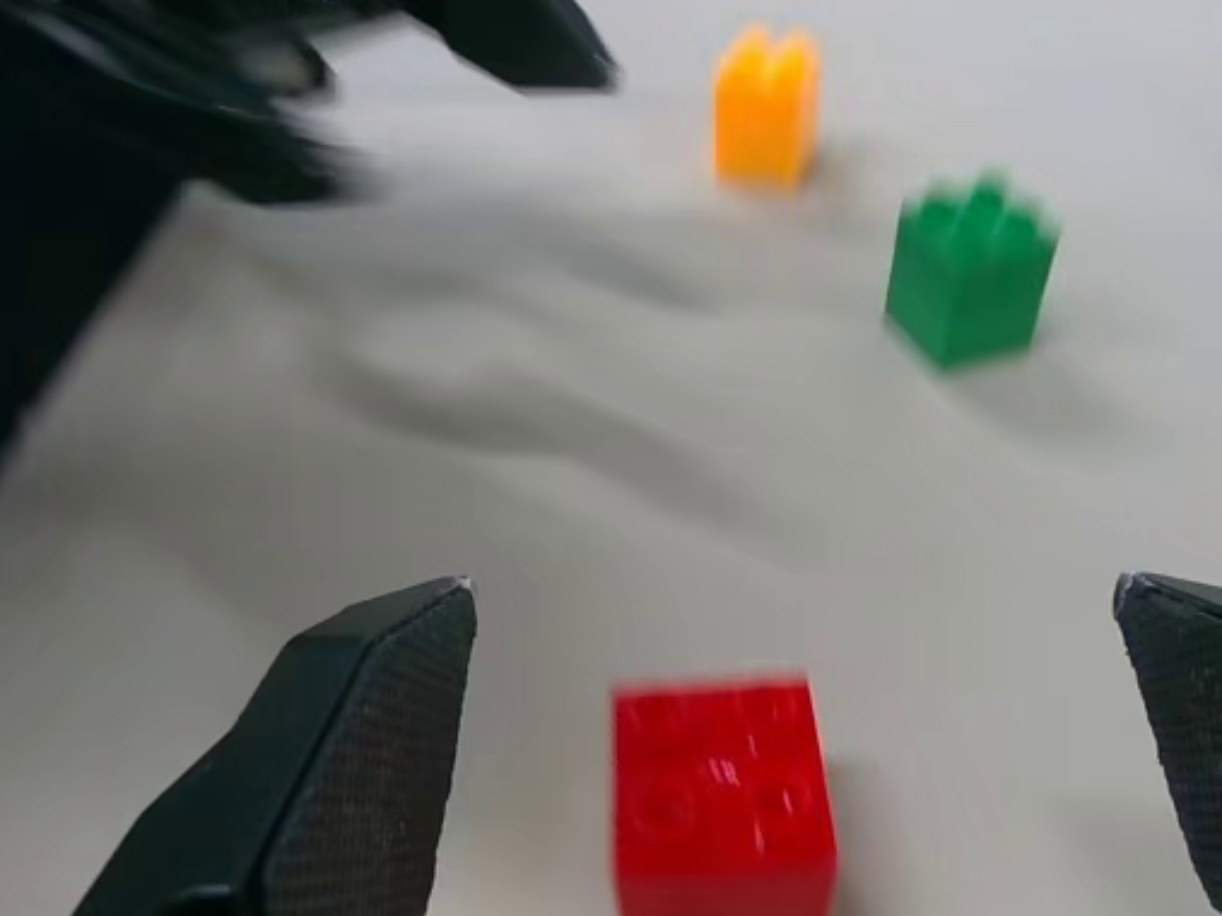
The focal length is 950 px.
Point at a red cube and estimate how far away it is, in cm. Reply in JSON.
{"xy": [721, 820], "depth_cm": 13.2}
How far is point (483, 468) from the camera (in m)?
0.235
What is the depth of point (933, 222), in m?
0.249
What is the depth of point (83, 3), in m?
0.157
